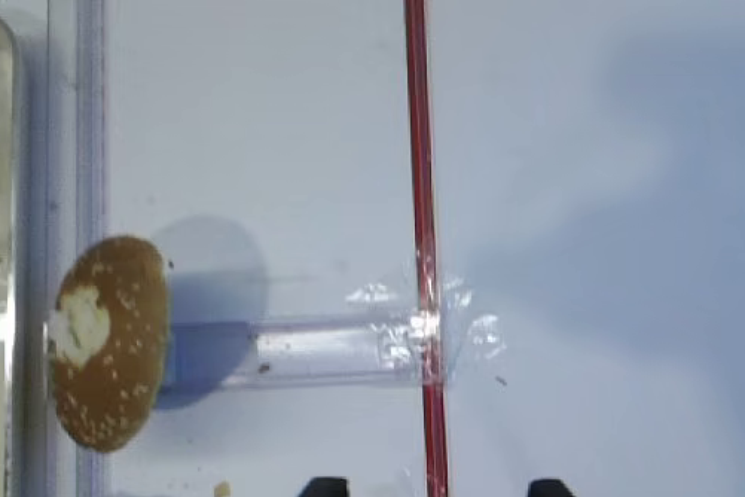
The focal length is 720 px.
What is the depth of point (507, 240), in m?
0.366
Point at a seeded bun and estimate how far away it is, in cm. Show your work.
Position in the image: (110, 319)
Edges: (109, 238), (109, 451)
Span in the image = 451 - 238 = 213 px
Physical span ≈ 8.6 cm
Depth = focal length * physical span / span in the image = 720 * 8.6 / 213 = 29.1 cm
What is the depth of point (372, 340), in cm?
36.0
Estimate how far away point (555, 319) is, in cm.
36.2
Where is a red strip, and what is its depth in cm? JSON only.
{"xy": [421, 137], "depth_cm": 37.1}
